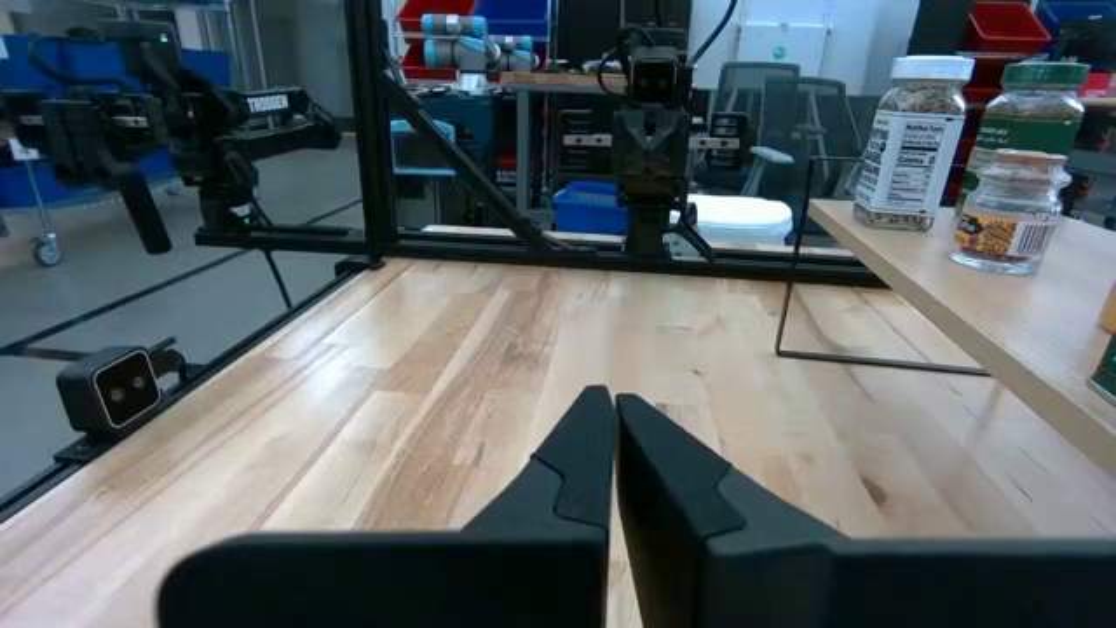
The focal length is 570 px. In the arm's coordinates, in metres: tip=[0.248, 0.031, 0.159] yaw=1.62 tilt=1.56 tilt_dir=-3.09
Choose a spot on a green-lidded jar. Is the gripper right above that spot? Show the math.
Green-lidded jar: pixel (1033, 116)
Going straight down, the gripper lands: below the picture
Error right in the picture ~ 0.303 m
Error up in the picture ~ 0.307 m
Picture right, in the arm's axes = (cos(yaw), sin(yaw)) = (cos(1.62), sin(1.62)) = (-0.049, 0.999)
Picture up, in the arm's axes = (-sin(yaw), cos(yaw)) = (-0.999, -0.049)
Move = error right * picture right + error up * picture up = 0.303 * (-0.049, 0.999) + 0.307 * (-0.999, -0.049) = (-0.322, 0.288) m
Goal = tip + move = (0.248, 0.031) + (-0.322, 0.288) = (-0.074, 0.319) m
Distance to move = sqrt((-0.322)**2 + 0.288**2) = 0.432 m
Lined up (within 0.02 m)? 0.432 >= 0.02, so no
